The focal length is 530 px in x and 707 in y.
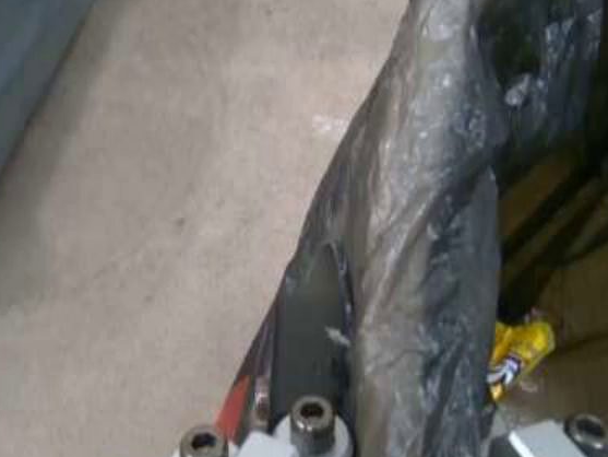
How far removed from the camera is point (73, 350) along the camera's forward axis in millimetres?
562

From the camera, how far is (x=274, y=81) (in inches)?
31.84

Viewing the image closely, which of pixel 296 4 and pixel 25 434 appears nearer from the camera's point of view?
pixel 25 434

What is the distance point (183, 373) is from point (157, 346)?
0.041 m

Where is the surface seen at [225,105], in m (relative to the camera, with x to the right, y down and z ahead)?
(-0.113, -0.132, 0.778)

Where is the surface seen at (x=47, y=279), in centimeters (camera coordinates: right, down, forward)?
(-30.1, 4.5, 61.1)

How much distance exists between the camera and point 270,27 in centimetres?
88.1

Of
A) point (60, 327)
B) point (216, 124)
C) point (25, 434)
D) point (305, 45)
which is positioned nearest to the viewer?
point (25, 434)

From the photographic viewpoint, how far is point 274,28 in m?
0.881

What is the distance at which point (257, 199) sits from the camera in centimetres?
68.1

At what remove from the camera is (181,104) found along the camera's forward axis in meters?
0.780

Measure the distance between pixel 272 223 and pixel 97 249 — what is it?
0.213 m

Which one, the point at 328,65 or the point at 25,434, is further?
the point at 328,65

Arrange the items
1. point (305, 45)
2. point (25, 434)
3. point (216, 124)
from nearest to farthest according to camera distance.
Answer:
point (25, 434)
point (216, 124)
point (305, 45)

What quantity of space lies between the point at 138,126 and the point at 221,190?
16.1cm

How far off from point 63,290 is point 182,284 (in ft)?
0.455

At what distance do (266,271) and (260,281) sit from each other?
13 mm

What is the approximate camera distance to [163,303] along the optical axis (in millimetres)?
596

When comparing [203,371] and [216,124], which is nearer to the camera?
[203,371]

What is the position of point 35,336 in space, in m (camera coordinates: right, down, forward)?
(-0.297, 0.089, 0.571)

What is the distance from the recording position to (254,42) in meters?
0.859

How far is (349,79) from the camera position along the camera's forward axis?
2.666 feet

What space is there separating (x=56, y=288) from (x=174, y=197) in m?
0.165
